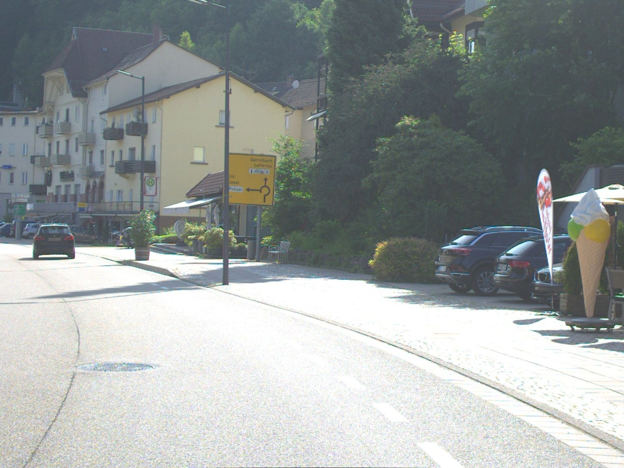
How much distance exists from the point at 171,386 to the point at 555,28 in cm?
3147

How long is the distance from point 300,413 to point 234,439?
1315 mm

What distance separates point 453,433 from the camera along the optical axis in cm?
962

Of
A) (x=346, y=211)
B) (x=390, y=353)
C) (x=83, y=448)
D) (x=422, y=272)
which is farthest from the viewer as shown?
(x=346, y=211)

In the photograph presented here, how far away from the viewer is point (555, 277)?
82.7 ft

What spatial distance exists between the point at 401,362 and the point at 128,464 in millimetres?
6517

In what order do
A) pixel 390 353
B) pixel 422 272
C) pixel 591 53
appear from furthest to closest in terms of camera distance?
pixel 591 53, pixel 422 272, pixel 390 353

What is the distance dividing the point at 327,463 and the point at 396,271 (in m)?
26.8

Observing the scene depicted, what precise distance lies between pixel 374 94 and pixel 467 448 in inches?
1437

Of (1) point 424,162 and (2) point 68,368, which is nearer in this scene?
(2) point 68,368

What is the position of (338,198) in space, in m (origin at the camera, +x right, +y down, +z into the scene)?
(1.00, -1.35, 51.25)

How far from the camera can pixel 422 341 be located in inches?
680

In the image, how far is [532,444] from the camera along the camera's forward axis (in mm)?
9144

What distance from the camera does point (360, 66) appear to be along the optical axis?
2107 inches

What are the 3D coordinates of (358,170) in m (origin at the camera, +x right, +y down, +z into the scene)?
(1.54, -2.10, 44.54)

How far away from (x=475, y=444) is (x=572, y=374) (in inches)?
180

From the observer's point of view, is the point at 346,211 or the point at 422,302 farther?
the point at 346,211

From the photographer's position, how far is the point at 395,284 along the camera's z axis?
1313 inches

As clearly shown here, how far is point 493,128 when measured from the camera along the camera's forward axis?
41924mm

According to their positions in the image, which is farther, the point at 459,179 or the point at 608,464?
the point at 459,179

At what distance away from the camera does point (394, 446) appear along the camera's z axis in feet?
29.4

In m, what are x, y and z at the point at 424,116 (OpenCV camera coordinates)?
(3.54, -3.67, 42.05)

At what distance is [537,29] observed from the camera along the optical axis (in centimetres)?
4129
